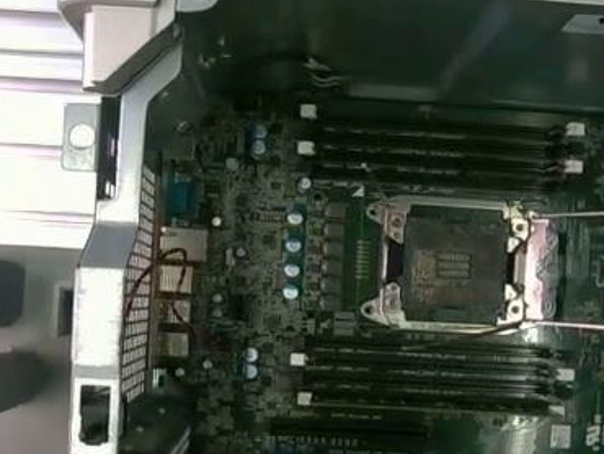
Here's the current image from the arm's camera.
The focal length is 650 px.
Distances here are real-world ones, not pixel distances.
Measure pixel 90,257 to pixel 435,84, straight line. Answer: 22.1 centimetres
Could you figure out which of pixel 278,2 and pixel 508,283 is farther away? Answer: pixel 508,283
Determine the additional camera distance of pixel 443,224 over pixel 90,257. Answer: 15.2 centimetres
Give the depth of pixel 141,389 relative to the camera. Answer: 31.4 centimetres
